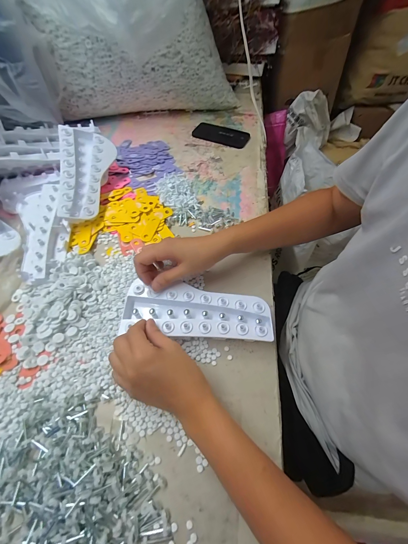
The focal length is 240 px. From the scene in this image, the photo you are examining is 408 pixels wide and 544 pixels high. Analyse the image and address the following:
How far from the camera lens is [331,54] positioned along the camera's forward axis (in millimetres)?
939

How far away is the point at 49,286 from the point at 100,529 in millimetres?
330

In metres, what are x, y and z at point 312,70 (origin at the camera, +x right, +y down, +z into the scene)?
(0.438, -0.815, 0.961)

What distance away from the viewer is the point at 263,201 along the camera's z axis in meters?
0.551

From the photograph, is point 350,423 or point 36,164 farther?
point 36,164

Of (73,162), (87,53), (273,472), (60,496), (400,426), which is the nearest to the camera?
(400,426)

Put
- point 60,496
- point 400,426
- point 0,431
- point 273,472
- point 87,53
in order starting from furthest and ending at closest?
point 87,53 > point 0,431 > point 60,496 > point 273,472 > point 400,426

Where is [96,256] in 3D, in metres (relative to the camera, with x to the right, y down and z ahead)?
(-0.212, -0.031, 0.467)

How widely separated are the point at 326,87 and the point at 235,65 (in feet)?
1.385

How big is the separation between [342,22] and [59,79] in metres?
1.016

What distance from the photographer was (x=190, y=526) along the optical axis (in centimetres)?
26.7

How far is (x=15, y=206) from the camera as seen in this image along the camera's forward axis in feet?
1.663

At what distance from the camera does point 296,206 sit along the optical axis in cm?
42.7

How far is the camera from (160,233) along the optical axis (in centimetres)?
49.7

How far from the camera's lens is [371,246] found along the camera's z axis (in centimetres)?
26.9

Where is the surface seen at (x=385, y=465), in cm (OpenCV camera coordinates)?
(17.7, 18.9, 23.2)

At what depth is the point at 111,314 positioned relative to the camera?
394 millimetres

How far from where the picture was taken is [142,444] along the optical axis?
1.008 ft

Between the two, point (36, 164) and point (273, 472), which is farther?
point (36, 164)

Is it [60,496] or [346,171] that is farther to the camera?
[346,171]

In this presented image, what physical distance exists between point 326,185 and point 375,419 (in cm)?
76.0

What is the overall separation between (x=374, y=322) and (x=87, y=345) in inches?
15.56

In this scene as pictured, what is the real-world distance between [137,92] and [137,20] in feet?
0.697
